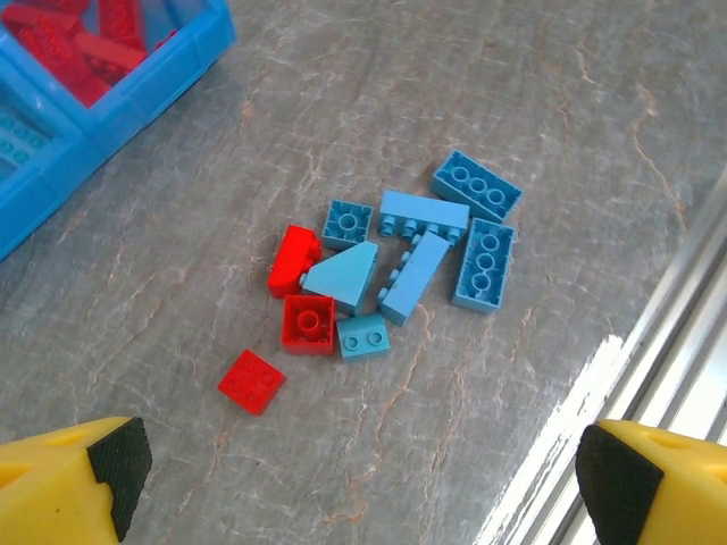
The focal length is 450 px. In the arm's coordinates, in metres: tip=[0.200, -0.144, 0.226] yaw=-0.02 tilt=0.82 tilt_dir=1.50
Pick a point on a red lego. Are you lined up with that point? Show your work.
Red lego: pixel (301, 250)
Spot straight below the gripper: (350, 444)
Error right in the image ≈ -0.036 m
Error up in the image ≈ 0.127 m
Image right, in the arm's axes = (cos(yaw), sin(yaw)) = (cos(-0.02), sin(-0.02)) = (1.000, -0.020)
Image up, in the arm's axes = (-sin(yaw), cos(yaw)) = (0.020, 1.000)
Move = error right * image right + error up * image up = -0.036 * (1.000, -0.020) + 0.127 * (0.020, 1.000) = (-0.033, 0.128) m
New position = tip + move = (0.200, -0.144) + (-0.033, 0.128) = (0.167, -0.016) m
Distance to move = sqrt((-0.033)^2 + 0.128^2) = 0.132 m
Lined up (within 0.02 m)? 0.132 >= 0.02, so no
